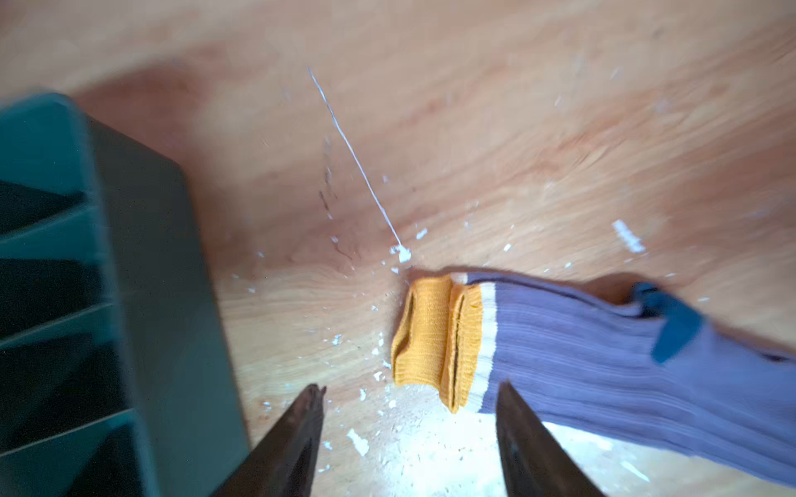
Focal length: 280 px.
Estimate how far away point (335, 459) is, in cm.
21.6
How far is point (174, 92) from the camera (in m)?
0.255
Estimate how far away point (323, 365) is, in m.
0.223
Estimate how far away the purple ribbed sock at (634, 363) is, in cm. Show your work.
True size ≈ 8.1 cm
Opposite edges: (617, 438), (646, 317)
Size in pixels = √((646 − 617)² + (438 − 317)²) = 124 px
Distance from the camera = focal length × true size / size in pixels = 280 × 8.1 / 124 = 18.3 cm
